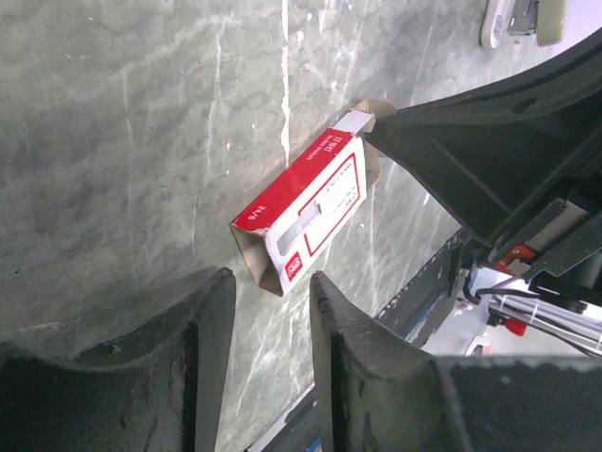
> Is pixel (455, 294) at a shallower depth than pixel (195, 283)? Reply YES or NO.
NO.
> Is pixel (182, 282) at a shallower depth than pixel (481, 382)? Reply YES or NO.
NO.
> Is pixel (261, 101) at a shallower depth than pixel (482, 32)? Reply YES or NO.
YES.
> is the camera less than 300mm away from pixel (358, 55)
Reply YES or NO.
YES.
